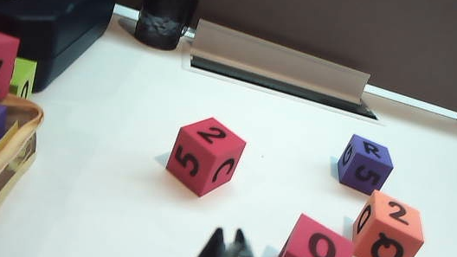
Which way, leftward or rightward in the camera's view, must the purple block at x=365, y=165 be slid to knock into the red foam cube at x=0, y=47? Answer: leftward
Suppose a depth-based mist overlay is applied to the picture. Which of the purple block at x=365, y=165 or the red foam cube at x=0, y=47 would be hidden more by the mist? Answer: the purple block
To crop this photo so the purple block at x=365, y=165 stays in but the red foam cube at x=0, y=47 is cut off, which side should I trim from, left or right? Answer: left
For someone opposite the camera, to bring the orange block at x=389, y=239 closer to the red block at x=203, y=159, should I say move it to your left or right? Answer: right
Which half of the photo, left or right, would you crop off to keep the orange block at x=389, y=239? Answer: left
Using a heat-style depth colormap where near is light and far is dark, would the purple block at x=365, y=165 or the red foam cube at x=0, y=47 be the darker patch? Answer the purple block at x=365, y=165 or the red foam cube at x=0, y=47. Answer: the purple block
